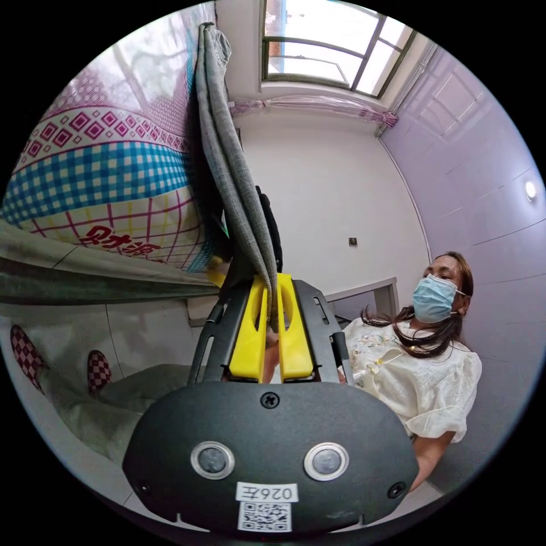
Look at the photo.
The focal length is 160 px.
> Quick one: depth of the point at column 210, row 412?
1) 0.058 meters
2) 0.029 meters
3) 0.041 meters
3
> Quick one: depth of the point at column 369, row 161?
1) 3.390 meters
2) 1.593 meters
2
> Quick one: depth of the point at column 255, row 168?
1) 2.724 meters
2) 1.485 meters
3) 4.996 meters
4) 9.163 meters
2
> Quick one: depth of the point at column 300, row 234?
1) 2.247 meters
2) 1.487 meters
2
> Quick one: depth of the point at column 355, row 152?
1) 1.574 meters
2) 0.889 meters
1
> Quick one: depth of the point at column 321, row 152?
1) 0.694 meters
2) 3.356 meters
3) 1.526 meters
3
